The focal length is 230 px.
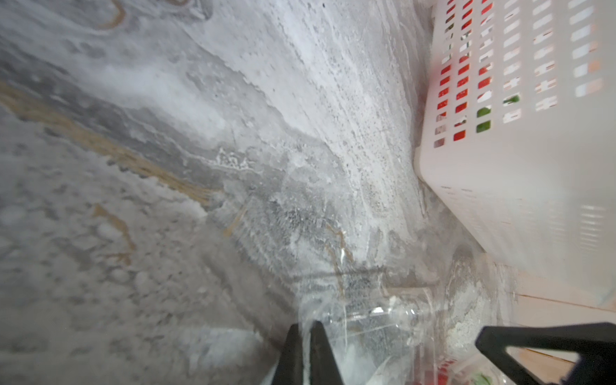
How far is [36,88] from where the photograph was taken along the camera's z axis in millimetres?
54

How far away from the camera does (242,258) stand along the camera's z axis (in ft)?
0.278

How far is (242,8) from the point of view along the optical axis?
3.64 inches

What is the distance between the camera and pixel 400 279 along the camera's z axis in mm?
164

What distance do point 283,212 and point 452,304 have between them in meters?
0.228

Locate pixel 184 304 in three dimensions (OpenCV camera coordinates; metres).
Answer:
(-0.038, 0.032, 0.071)

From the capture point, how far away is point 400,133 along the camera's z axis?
0.176 metres

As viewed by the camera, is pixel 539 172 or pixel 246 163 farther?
pixel 539 172

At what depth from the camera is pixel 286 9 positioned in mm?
108

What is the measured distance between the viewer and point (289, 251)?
0.099 m

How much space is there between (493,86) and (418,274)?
0.131 metres

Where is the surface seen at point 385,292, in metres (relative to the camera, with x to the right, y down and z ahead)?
(0.049, 0.060, 0.149)

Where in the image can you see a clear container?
(369, 322)

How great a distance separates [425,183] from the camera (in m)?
0.204

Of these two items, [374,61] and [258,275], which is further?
[374,61]

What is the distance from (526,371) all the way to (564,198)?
91 millimetres

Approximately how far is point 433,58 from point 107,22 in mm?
232

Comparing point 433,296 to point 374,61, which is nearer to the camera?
point 374,61
